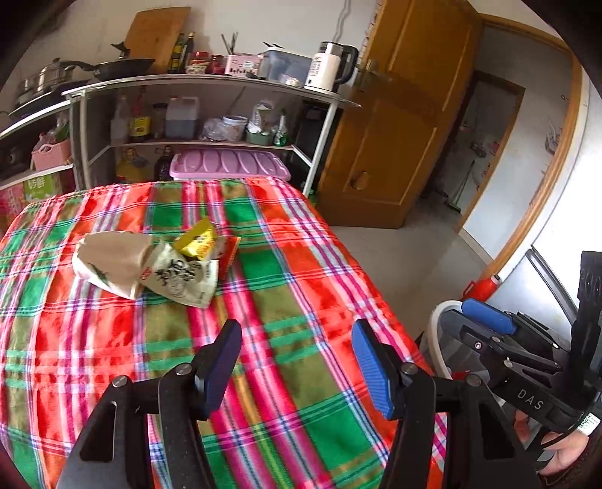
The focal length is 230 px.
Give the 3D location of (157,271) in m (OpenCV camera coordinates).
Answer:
(-0.140, 0.008, 0.199)

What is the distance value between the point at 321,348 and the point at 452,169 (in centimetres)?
352.0

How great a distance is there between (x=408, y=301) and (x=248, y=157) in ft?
3.615

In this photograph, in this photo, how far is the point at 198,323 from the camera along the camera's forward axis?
0.608ft

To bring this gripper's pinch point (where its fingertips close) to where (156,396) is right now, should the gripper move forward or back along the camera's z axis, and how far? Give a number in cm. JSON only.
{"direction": "back", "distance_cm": 7.0}

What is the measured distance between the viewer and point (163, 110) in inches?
30.33

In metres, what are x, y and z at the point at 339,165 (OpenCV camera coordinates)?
(0.213, -0.505, 1.112)

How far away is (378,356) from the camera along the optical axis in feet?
0.277

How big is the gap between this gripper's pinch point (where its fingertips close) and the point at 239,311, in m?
0.094

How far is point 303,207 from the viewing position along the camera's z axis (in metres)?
0.378

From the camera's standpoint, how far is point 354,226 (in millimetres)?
1454

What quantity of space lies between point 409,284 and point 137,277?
1291 mm

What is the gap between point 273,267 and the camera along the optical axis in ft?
0.852

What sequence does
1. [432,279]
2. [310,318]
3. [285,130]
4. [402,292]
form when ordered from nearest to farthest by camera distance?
[310,318] < [285,130] < [402,292] < [432,279]

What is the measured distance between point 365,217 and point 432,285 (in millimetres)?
615

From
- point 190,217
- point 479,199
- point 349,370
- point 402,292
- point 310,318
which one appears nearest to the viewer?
point 349,370

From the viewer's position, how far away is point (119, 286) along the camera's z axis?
6.29 inches

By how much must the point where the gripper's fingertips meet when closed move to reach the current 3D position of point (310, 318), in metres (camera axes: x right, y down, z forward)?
(0.011, 0.019, 0.090)

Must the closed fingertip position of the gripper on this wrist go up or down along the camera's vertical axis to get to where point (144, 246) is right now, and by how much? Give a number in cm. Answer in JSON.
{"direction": "up", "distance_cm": 5.2}

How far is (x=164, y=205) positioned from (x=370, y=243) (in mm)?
1262

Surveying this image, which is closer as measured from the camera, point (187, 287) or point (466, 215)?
point (187, 287)

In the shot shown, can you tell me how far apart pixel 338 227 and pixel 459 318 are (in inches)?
51.27

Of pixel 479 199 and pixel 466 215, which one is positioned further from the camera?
pixel 466 215

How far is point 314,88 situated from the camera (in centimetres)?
69.5

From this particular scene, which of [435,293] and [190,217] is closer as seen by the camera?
[190,217]

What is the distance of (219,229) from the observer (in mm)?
285

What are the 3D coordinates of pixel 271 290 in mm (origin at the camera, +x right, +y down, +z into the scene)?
(-28, 28, 236)
